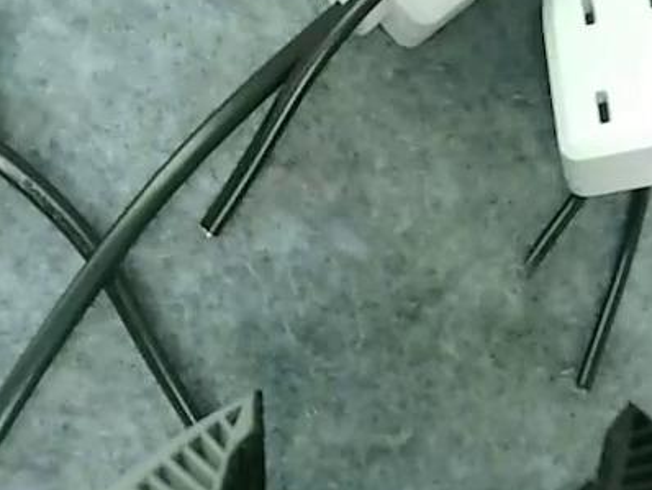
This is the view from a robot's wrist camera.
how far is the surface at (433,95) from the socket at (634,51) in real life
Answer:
~32mm
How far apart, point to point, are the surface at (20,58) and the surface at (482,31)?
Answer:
~77mm
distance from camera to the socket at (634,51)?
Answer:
~119mm
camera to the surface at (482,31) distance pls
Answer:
~132mm
